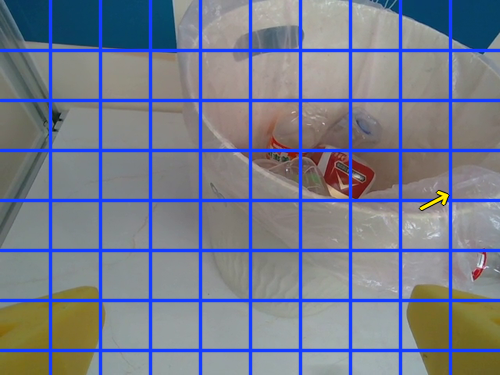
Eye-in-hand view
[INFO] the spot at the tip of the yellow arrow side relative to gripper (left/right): Right.
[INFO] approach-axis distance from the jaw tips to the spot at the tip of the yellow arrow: 3.3 inches.
